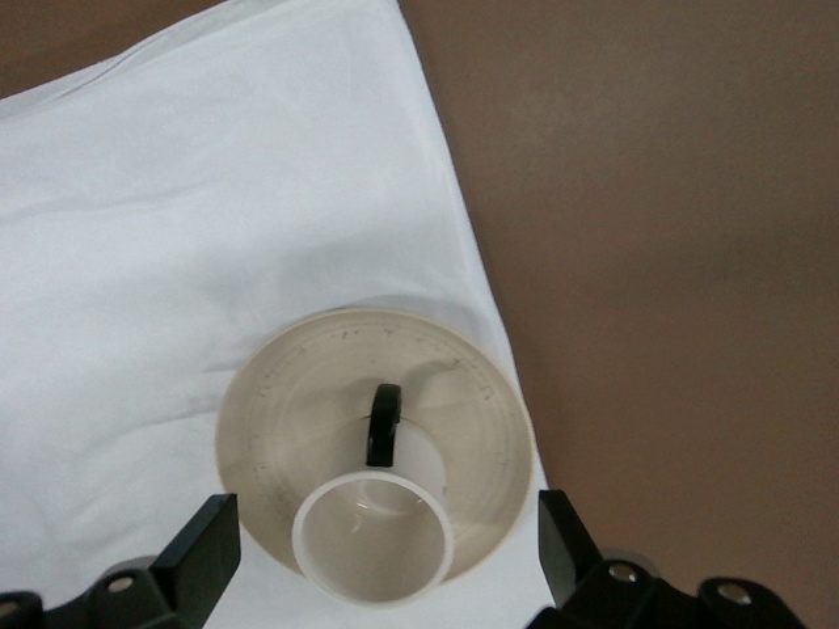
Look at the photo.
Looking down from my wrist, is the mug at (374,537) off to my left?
yes
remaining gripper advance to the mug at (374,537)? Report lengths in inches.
roughly 7.6 in
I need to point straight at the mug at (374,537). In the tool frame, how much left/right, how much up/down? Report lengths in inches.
0.9 in to the left; 4.9 in down
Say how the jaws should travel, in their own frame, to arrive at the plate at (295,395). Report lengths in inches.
3.2 in to the left; 0.9 in down; 8.2 in forward
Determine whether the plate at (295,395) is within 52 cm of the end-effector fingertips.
yes
